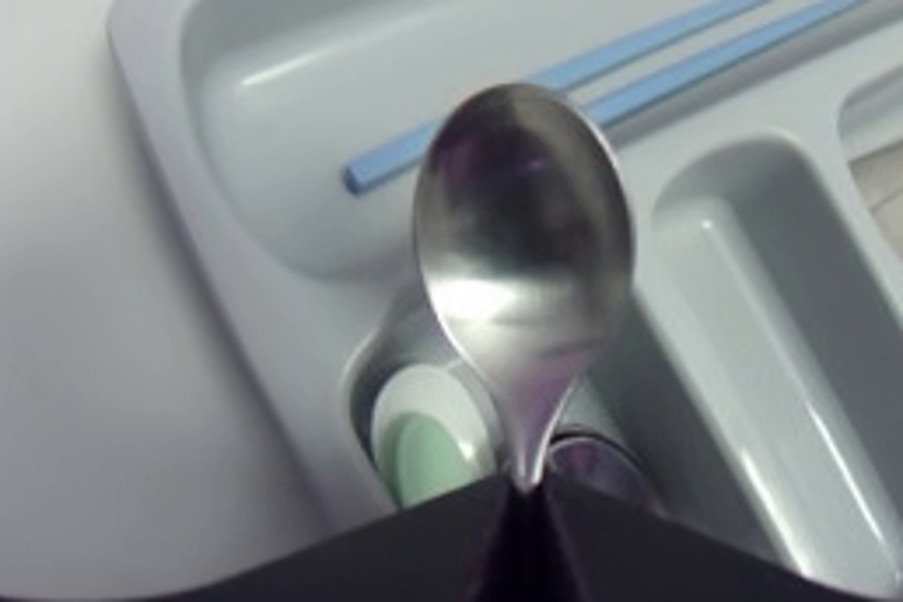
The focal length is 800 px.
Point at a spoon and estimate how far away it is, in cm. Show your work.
Location: (523, 239)
Opposite edges: (434, 311), (632, 254)
Apparent size = √((632 - 434)² + (311 - 254)²) = 206 px
True size ≈ 2.8 cm
Depth = focal length · true size / apparent size = 800 · 2.8 / 206 = 10.9 cm
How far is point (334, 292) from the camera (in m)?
0.14
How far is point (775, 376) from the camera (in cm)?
18.2
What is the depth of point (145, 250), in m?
0.16
